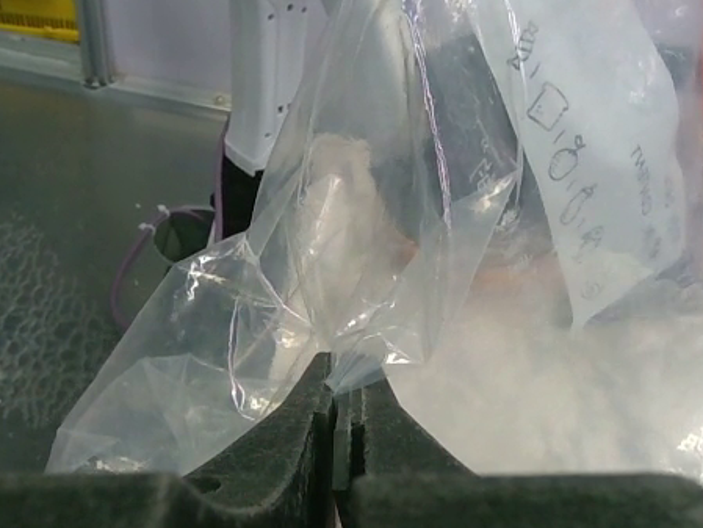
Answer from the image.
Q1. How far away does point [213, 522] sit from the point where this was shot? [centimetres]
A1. About 3.8 centimetres.

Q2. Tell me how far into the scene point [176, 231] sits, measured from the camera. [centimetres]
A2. About 72.2 centimetres.

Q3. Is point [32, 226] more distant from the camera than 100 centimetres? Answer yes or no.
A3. No.

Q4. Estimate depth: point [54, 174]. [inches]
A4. About 29.3 inches.

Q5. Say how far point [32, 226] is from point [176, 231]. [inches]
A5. About 6.0 inches.

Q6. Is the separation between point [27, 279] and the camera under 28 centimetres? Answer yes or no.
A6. No.

